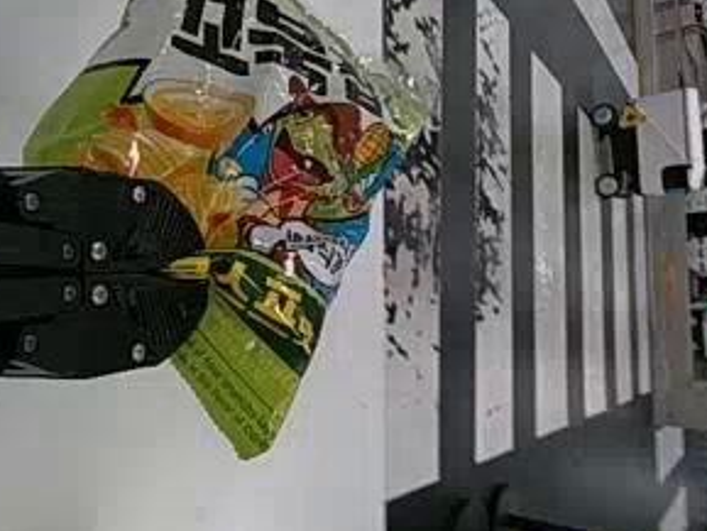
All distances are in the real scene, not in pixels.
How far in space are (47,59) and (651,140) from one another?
430.1 cm

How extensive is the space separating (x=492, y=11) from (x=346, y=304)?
8.845 feet

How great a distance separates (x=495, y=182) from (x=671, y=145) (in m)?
2.003

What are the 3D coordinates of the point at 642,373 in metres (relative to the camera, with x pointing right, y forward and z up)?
(2.845, 5.121, -1.063)

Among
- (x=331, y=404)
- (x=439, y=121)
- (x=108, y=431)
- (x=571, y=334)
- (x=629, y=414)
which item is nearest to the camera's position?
(x=108, y=431)

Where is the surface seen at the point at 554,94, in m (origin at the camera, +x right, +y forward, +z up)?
(1.308, 3.423, 1.119)

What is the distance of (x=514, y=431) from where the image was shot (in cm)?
263.4

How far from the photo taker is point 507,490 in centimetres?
246.7

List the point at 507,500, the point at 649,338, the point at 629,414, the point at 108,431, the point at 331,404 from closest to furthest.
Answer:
the point at 108,431 → the point at 331,404 → the point at 507,500 → the point at 629,414 → the point at 649,338

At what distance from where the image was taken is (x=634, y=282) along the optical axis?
506.0 centimetres

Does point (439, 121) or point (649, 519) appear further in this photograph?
point (649, 519)

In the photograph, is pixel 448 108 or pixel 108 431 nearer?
pixel 108 431

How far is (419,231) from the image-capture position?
202.6cm

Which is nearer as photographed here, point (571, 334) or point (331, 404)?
point (331, 404)

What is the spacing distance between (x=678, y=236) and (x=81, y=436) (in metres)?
8.024

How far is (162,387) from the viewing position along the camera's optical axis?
34.8 centimetres

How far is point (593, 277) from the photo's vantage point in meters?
3.925

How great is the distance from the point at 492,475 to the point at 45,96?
2.508m

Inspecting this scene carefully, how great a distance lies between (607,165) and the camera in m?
4.433

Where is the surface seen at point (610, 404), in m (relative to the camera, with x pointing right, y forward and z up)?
(2.030, 4.114, -1.104)

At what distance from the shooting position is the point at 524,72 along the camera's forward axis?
3011mm

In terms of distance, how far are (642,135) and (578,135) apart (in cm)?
49.6

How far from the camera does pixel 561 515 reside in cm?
310.8
